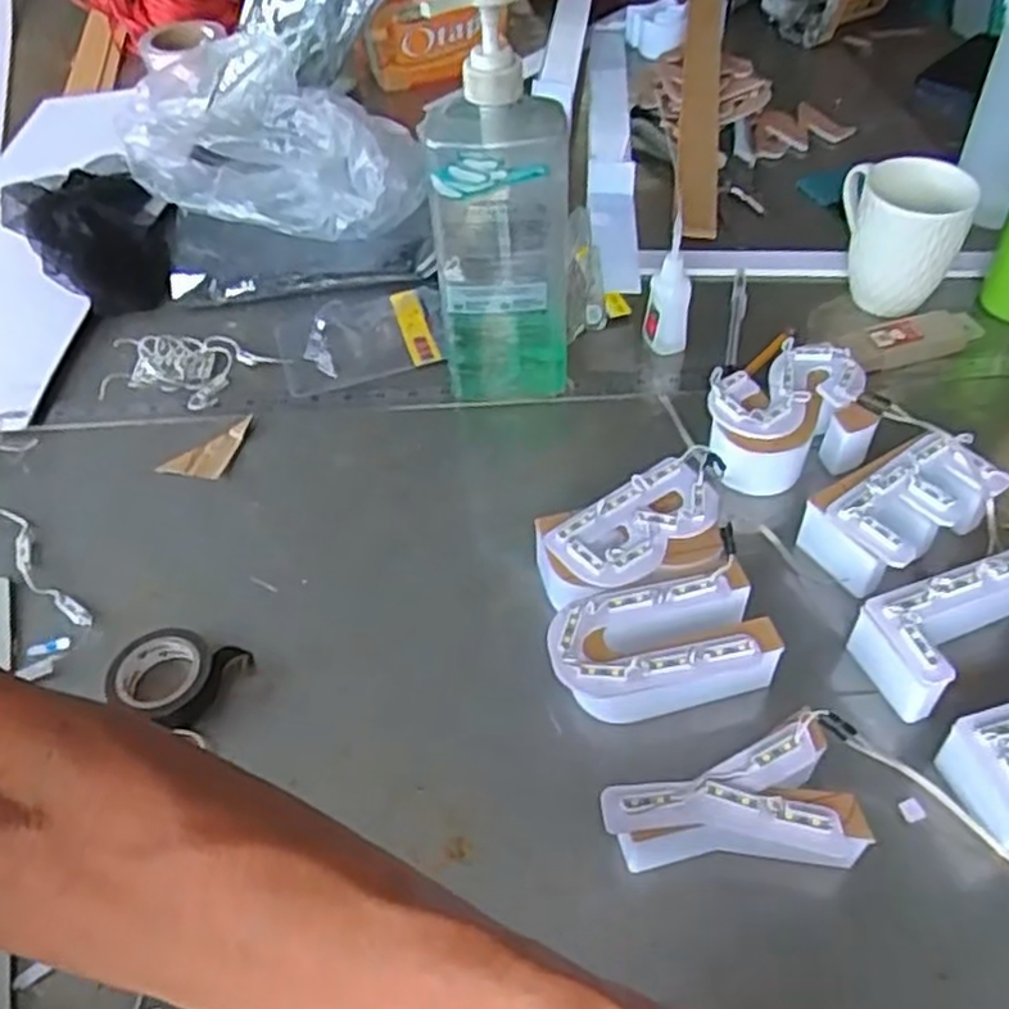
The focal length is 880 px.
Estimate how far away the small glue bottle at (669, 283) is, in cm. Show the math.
Endpoints: (679, 211), (663, 356)
True span ~ 11.3 cm
Span in pixels = sqrt((679 - 663)**2 + (356 - 211)**2) = 146 px
Depth = focal length * true span / span in pixels = 880 * 11.3 / 146 = 68.1 cm
